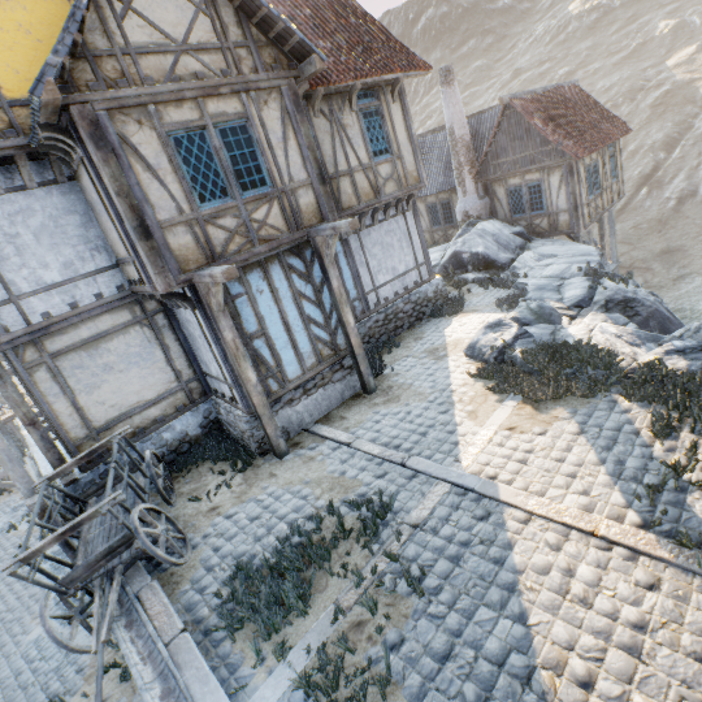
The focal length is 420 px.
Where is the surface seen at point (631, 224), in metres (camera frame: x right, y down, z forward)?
(24.88, -11.27, 35.22)

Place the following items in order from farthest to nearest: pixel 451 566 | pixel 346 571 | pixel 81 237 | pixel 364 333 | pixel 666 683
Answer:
pixel 364 333 > pixel 81 237 > pixel 346 571 > pixel 451 566 > pixel 666 683

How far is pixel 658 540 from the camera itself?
15.4 ft

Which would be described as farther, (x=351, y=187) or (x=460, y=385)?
(x=351, y=187)

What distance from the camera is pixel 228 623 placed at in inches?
222

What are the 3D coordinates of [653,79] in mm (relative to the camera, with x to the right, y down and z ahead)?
(37366, -33503, 48116)

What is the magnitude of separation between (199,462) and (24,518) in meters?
12.3

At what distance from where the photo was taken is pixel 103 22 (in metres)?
6.39

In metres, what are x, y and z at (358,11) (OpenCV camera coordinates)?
(0.23, -10.18, 11.99)

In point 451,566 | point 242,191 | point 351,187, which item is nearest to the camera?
point 451,566

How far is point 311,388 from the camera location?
31.7 ft

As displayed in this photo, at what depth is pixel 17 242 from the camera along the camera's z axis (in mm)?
7898

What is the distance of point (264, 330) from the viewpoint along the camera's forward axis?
28.9 ft

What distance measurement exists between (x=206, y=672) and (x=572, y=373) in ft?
24.4

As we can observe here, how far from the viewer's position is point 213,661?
5.34 metres

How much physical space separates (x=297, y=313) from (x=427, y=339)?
4.43m

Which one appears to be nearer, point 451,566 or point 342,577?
point 451,566

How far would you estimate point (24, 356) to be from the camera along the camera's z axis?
8.13m

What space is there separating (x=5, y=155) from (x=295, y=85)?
5.35 metres

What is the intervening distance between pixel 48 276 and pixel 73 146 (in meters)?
2.60

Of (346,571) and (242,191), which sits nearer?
(346,571)

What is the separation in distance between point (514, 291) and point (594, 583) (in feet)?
30.8

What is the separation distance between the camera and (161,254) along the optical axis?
732 centimetres
